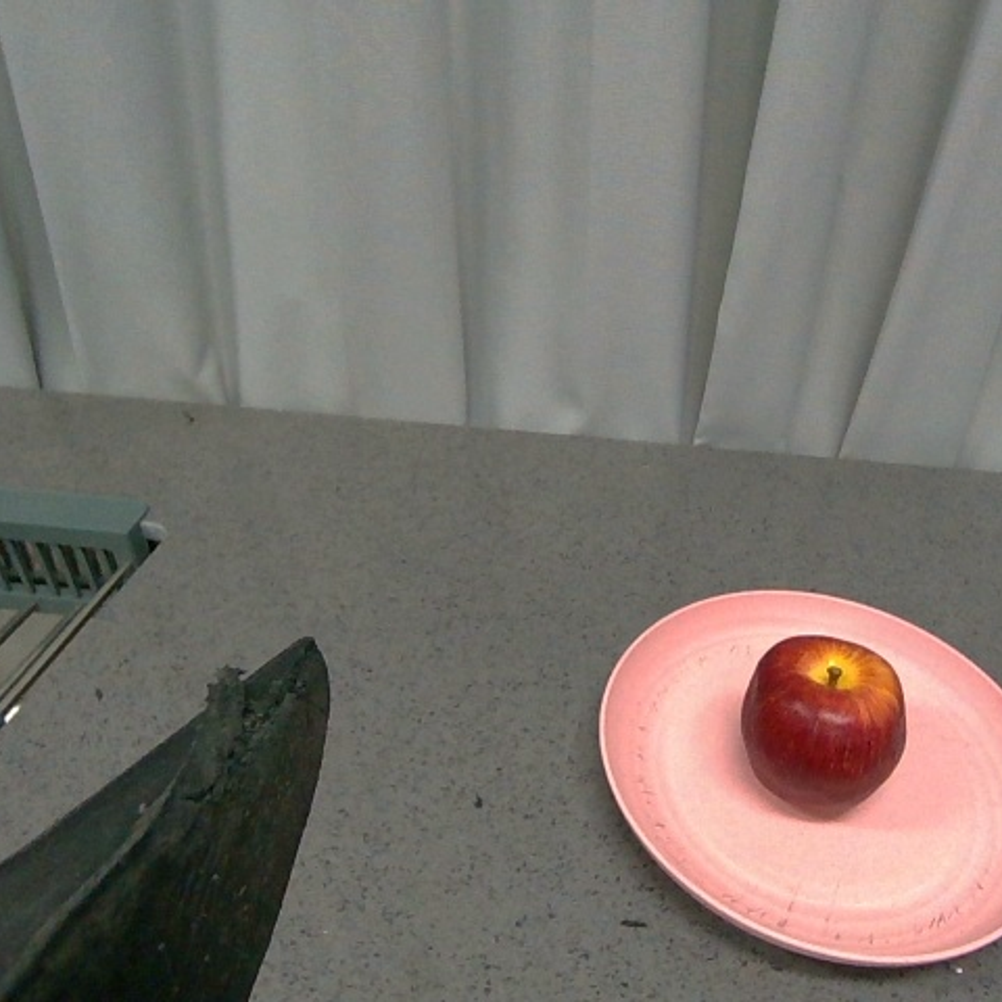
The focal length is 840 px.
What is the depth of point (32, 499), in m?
0.616
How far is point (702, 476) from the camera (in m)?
0.687
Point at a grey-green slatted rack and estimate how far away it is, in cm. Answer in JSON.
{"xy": [17, 547], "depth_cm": 61.3}
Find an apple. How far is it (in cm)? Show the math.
Position in the image: (821, 721)
Edges: (823, 635), (823, 810)
Size in the image = 810 − 635 = 175 px
Actual size ≈ 8.1 cm
Depth = focal length × actual size ÷ size in the image = 840 × 8.1 ÷ 175 = 38.9 cm
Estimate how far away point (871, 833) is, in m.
0.401
